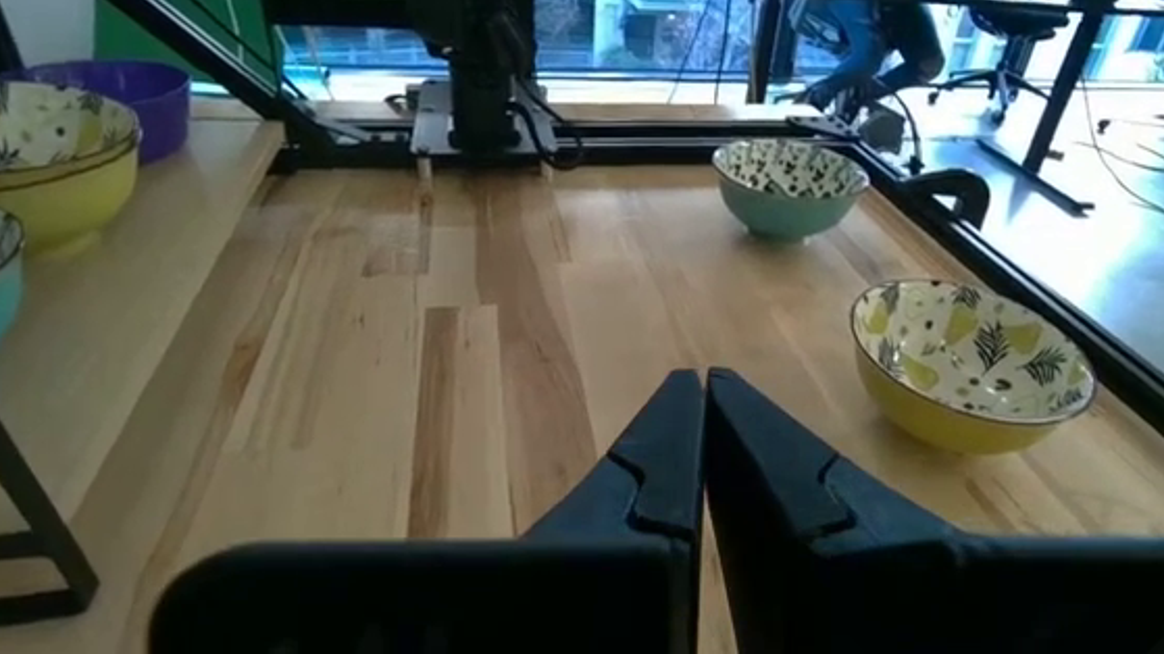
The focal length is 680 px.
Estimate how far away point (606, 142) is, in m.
0.65
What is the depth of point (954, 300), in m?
0.40
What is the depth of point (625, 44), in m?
3.35
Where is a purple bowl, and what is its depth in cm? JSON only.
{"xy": [146, 84], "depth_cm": 48.6}
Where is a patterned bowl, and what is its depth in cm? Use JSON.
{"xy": [975, 373], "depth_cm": 39.0}
